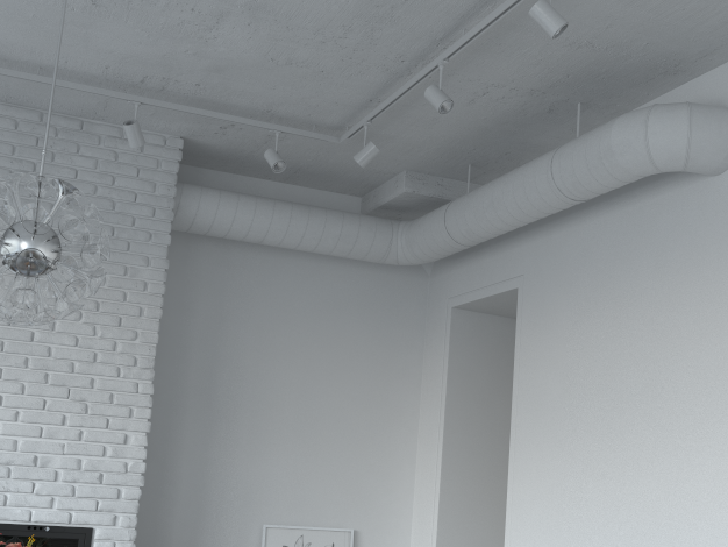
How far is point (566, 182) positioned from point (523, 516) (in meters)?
1.97

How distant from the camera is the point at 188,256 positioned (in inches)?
274

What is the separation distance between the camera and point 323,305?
7.25m

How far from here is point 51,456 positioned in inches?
232

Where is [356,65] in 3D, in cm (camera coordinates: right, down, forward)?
(-4, -103, 514)

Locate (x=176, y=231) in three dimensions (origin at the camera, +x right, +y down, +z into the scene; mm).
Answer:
(-1250, -282, 6961)

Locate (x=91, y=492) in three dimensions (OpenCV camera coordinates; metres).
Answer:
(-1.55, 1.25, 5.94)

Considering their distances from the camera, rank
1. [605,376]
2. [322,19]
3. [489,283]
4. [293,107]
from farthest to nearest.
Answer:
[489,283]
[293,107]
[605,376]
[322,19]

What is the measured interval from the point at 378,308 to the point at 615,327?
8.09ft

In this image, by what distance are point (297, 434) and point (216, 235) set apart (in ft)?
4.81

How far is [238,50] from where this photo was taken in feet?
16.7

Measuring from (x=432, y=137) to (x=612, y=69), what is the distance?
1435mm

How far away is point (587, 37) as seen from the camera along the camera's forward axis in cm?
459

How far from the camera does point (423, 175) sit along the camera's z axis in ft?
22.3

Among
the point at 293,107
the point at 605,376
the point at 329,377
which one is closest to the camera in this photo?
the point at 605,376

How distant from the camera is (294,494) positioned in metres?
6.96

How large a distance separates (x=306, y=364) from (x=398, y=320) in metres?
0.77

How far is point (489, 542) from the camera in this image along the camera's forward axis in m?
6.98

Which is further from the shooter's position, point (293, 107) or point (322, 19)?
point (293, 107)

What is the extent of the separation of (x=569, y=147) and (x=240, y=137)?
2.21 meters

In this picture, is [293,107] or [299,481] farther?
[299,481]

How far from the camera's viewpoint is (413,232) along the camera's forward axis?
683cm

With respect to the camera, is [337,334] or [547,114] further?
[337,334]
